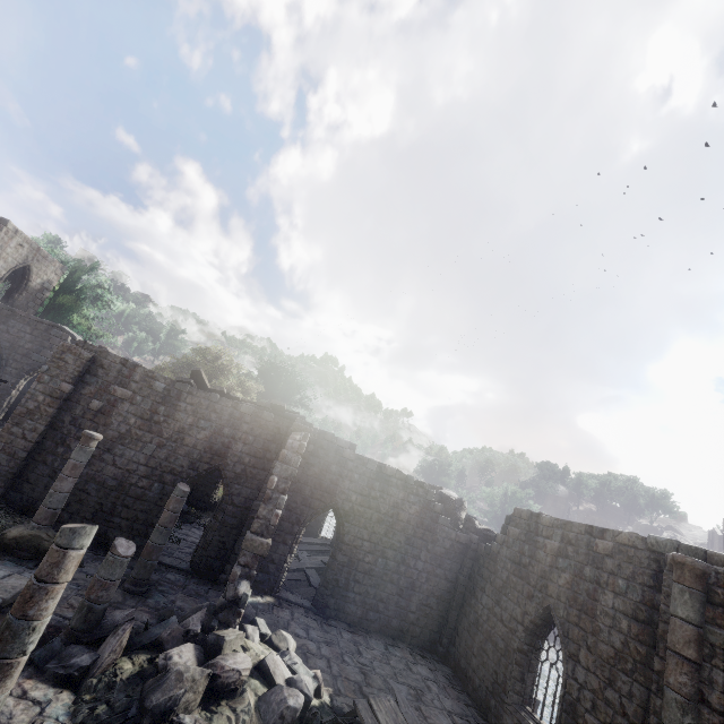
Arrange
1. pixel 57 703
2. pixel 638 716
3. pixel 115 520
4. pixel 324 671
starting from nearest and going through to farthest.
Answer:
1. pixel 57 703
2. pixel 638 716
3. pixel 324 671
4. pixel 115 520

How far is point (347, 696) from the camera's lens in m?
10.4

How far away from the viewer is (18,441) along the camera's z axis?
45.8 feet

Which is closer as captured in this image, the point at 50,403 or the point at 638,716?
the point at 638,716

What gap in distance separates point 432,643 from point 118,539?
1362 centimetres

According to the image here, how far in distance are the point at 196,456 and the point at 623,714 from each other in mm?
15496

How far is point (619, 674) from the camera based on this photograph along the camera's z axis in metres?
8.88

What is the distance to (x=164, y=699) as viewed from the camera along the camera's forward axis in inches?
260

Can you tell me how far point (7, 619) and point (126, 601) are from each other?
6.53 metres

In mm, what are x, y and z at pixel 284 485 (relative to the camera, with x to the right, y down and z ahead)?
(-2423, 3874, 11320)

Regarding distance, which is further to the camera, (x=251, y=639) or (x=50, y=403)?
(x=50, y=403)

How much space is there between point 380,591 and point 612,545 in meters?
9.53

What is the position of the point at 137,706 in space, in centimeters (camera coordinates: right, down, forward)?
(-414, 634, 667)

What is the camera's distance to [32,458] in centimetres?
1423

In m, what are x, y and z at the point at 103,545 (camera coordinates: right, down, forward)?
(-10.01, 7.12, 14.02)

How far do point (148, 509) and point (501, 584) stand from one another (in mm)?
14247

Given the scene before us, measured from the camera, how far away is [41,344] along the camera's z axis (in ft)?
69.5

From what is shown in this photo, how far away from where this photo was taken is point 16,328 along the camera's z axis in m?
21.1

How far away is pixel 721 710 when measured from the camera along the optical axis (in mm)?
6742

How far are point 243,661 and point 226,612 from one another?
63.0 inches

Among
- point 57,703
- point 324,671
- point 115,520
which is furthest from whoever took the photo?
point 115,520

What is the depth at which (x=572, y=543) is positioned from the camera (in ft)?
37.9

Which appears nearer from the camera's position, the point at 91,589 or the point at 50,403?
the point at 91,589
